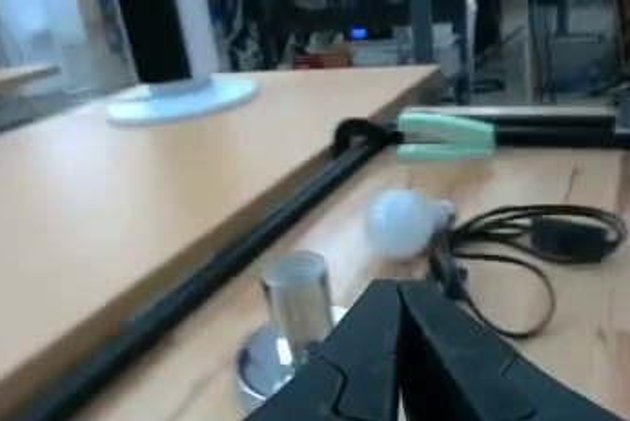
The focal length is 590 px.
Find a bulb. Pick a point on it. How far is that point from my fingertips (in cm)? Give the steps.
Where the fingertips would meet: at (398, 305), depth ≈ 11.0 cm
Bulb: at (405, 217), depth ≈ 48.6 cm
Ahead = object depth − fingertip depth = 48.6 − 11.0 = 37.6 cm
Right of the fingertips ≈ 4.0 cm
Down from the fingertips ≈ -0.6 cm
Straight-line distance = √(ahead² + right² + down²) = √(37.6² + 4.0² + (-0.6)²) = 37.8 cm
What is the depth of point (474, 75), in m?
3.542
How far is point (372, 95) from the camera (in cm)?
104.3
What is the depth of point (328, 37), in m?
3.271
